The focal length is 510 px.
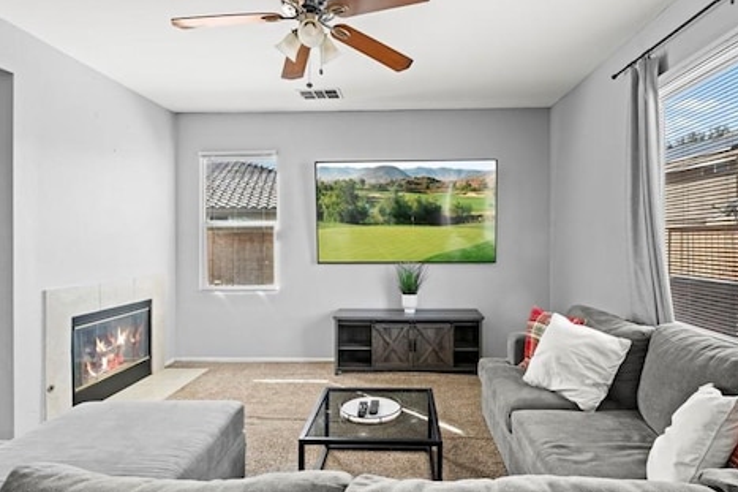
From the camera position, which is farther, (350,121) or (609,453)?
(350,121)

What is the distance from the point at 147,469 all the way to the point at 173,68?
319 centimetres

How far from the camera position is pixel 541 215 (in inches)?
205

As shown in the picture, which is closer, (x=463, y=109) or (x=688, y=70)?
(x=688, y=70)

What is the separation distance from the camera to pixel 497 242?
5236 millimetres

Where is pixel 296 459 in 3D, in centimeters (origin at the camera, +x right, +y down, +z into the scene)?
(-41, 122, 294)

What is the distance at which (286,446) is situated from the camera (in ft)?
10.3

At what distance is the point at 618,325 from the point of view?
286 centimetres

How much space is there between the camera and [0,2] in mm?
2950

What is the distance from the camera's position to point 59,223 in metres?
3.65

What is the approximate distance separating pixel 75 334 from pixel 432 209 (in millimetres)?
3298

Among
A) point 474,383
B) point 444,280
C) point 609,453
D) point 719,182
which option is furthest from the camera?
point 444,280

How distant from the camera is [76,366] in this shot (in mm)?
3833

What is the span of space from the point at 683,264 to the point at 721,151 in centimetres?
71

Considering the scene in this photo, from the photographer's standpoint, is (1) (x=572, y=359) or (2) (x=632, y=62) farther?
(2) (x=632, y=62)

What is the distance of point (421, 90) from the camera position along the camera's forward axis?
15.2ft

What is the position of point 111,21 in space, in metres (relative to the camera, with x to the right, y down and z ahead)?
(-1.53, -1.34, 3.17)

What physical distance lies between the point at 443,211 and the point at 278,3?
2815 mm

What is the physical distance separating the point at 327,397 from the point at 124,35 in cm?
262

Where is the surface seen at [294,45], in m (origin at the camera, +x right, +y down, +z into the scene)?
(-0.35, -0.97, 2.52)

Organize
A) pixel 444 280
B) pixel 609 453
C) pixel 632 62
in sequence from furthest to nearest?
pixel 444 280
pixel 632 62
pixel 609 453

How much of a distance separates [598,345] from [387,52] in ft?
6.13

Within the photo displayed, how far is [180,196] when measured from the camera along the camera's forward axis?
5.48 m
